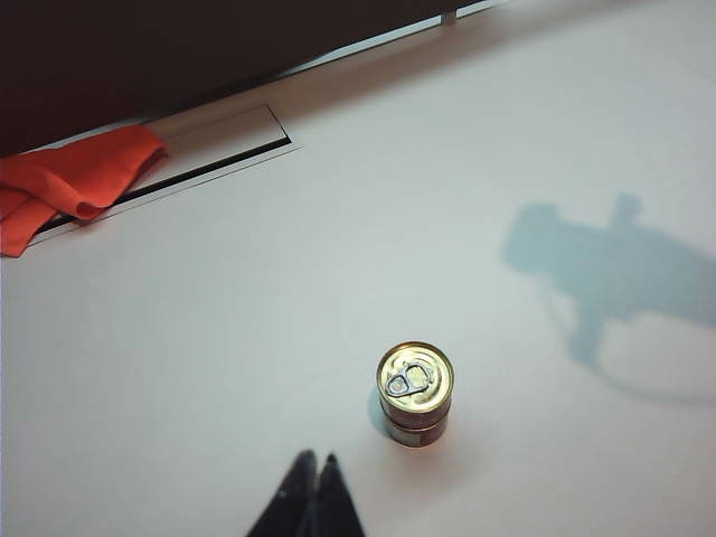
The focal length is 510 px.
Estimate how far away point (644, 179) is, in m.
0.558
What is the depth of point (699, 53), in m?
0.699
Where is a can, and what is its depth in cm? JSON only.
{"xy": [414, 377], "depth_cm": 35.9}
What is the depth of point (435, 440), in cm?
40.0
